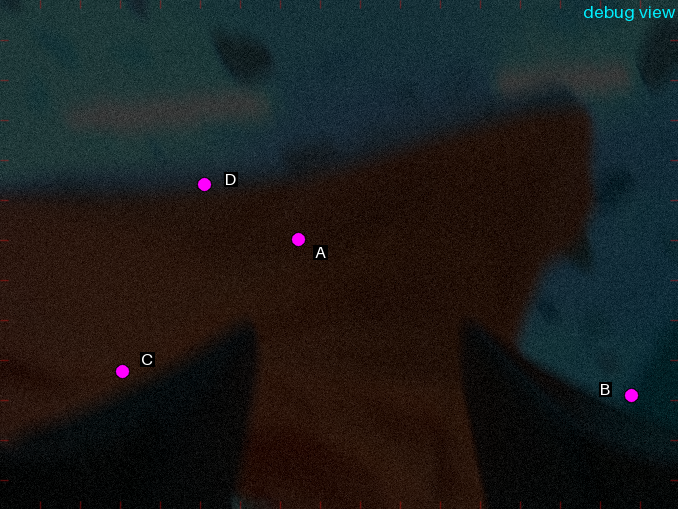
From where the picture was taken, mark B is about 9 inches away.
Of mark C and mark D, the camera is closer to mark D.
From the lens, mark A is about 8 inches away.
